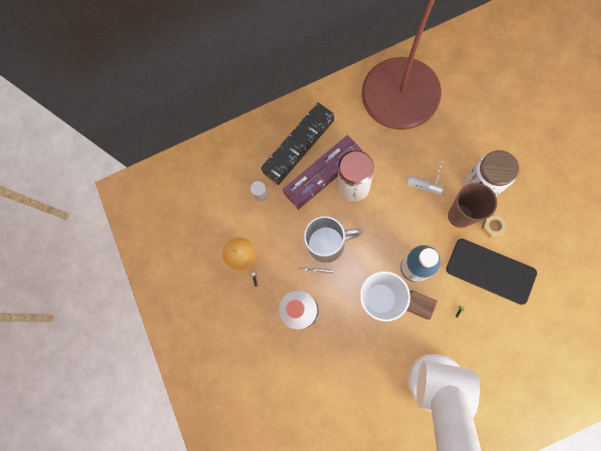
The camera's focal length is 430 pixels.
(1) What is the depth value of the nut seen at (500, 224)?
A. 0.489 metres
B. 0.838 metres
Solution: B.
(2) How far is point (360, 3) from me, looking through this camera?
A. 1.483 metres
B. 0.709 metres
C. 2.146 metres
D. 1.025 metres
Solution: D.
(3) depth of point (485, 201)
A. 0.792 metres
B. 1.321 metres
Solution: A.
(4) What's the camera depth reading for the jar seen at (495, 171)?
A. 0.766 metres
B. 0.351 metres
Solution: A.
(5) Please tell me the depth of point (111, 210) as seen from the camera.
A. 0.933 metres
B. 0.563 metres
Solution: A.
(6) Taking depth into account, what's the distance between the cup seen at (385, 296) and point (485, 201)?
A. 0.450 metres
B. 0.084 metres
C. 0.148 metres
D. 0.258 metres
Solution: D.
